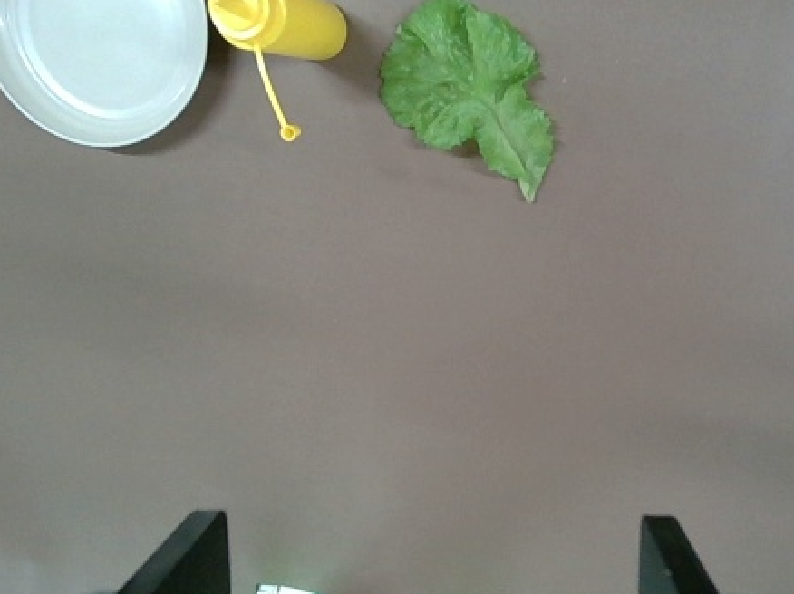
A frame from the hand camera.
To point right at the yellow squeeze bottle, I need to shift 121 mm to the left and 185 mm up.
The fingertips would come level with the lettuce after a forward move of 404 mm.
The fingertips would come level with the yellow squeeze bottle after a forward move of 277 mm.
